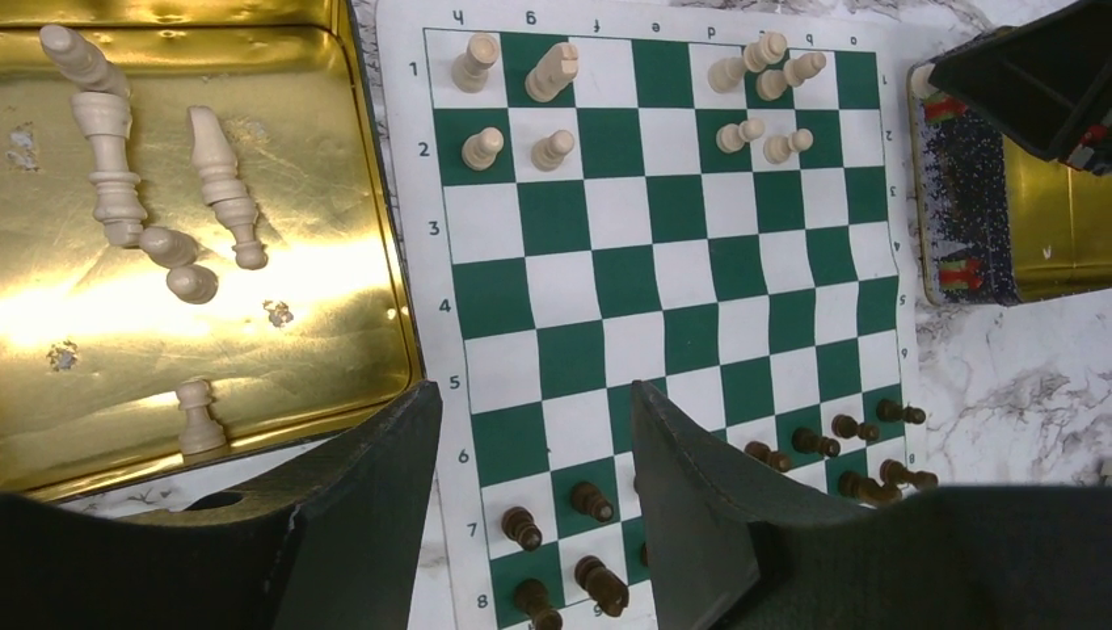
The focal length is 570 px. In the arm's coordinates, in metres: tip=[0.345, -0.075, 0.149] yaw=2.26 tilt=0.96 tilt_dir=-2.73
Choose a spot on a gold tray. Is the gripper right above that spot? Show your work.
Gold tray: at (307, 373)
Going straight down, the gripper lands at: (442, 371)
Error right in the picture ≈ -0.059 m
Error up in the picture ≈ -0.001 m
Picture right, in the arm's axes = (cos(yaw), sin(yaw)) = (cos(2.26), sin(2.26)) = (-0.636, 0.772)
Picture up, in the arm's axes = (-sin(yaw), cos(yaw)) = (-0.772, -0.636)
Move = error right · picture right + error up · picture up = -0.059 · (-0.636, 0.772) + (-0.001) · (-0.772, -0.636) = (0.038, -0.045) m
New position = tip + move = (0.345, -0.075) + (0.038, -0.045) = (0.383, -0.120) m
Distance to move = √(0.038² + (-0.045)²) = 0.059 m
Lined up (within 0.02 m)? 0.059 ≥ 0.02, so no
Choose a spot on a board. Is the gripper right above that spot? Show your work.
Board: at (681, 265)
Going straight down, the gripper lands at: (442, 371)
Error right in the picture ≈ 0.132 m
Error up in the picture ≈ 0.057 m
Picture right, in the arm's axes = (cos(yaw), sin(yaw)) = (cos(2.26), sin(2.26)) = (-0.636, 0.772)
Picture up, in the arm's axes = (-sin(yaw), cos(yaw)) = (-0.772, -0.636)
Move = error right · picture right + error up · picture up = 0.132 · (-0.636, 0.772) + 0.057 · (-0.772, -0.636) = (-0.128, 0.066) m
New position = tip + move = (0.345, -0.075) + (-0.128, 0.066) = (0.217, -0.009) m
Distance to move = √((-0.128)² + 0.066²) = 0.144 m
Lined up (within 0.02 m)? 0.144 ≥ 0.02, so no
